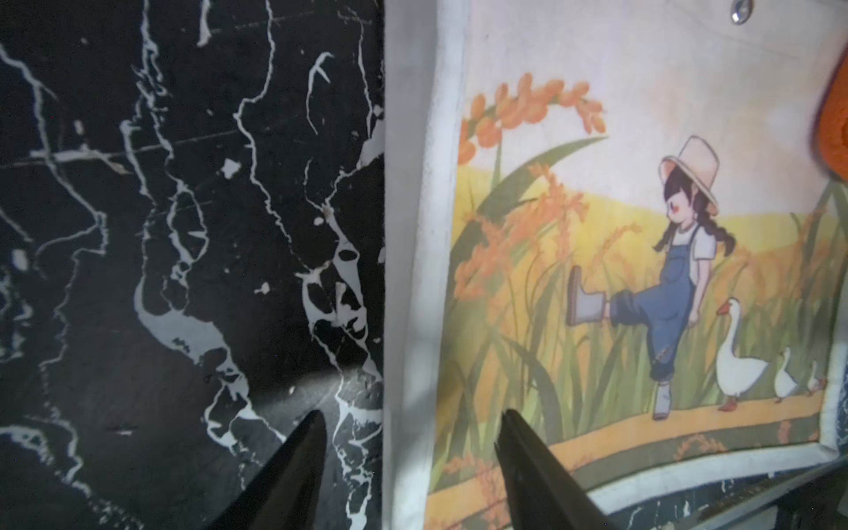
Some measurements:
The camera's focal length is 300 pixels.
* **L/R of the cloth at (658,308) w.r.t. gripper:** Right
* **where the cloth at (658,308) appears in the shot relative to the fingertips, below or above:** Above
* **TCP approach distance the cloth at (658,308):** 2 in
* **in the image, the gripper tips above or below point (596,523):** Above
